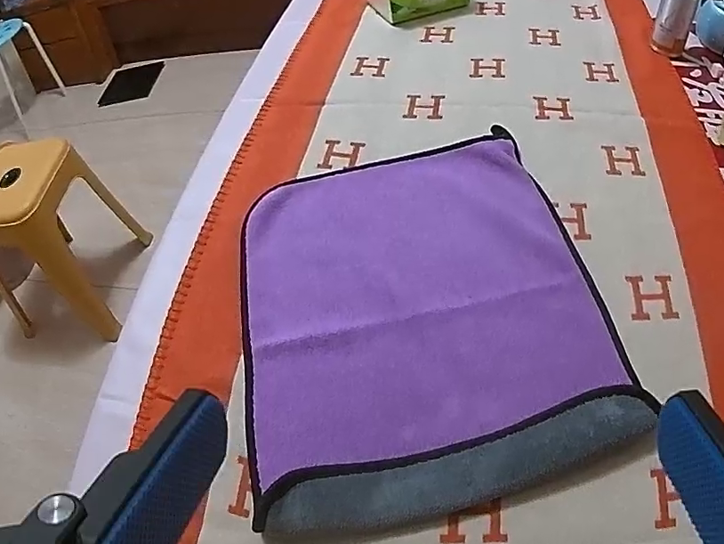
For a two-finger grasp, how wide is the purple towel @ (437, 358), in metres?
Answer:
0.293 metres
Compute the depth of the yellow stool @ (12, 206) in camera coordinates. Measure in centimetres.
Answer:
97.3 centimetres
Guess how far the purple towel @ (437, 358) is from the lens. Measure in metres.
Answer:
0.412 metres
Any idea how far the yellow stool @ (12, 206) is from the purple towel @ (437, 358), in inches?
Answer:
44.6 inches
